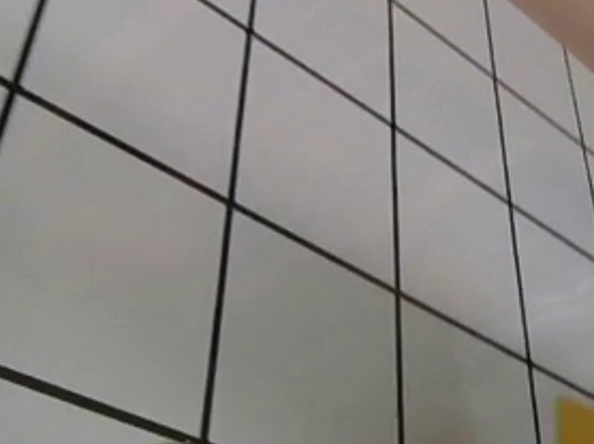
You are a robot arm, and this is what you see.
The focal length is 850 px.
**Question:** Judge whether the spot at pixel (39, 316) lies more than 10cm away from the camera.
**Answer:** Yep.

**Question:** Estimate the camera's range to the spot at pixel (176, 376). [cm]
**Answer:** 29.2cm.

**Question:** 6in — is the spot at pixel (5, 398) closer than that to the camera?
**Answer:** Nope.

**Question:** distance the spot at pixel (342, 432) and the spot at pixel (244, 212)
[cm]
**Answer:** 9.5cm.

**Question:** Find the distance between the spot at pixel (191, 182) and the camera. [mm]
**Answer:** 334mm.

